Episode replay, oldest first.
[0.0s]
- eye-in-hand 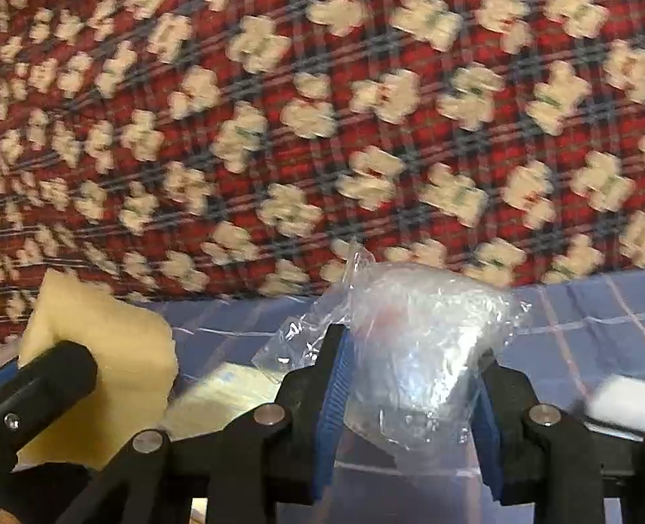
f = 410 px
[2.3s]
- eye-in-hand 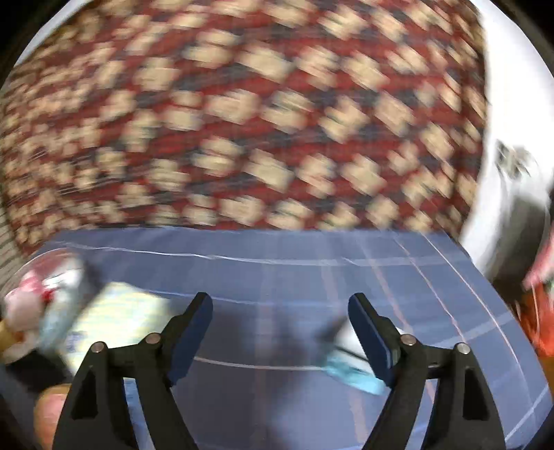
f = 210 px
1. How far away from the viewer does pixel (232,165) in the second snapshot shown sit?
The distance from the camera to pixel (232,165) in the second snapshot shown is 37.2 cm.
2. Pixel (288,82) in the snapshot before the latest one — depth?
Pixel (288,82) in the snapshot before the latest one is at a depth of 44.3 cm.
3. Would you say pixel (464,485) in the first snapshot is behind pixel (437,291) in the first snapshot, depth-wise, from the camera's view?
yes
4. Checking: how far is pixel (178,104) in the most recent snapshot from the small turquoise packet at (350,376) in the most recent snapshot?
The distance from pixel (178,104) in the most recent snapshot to the small turquoise packet at (350,376) in the most recent snapshot is 46.3 cm.
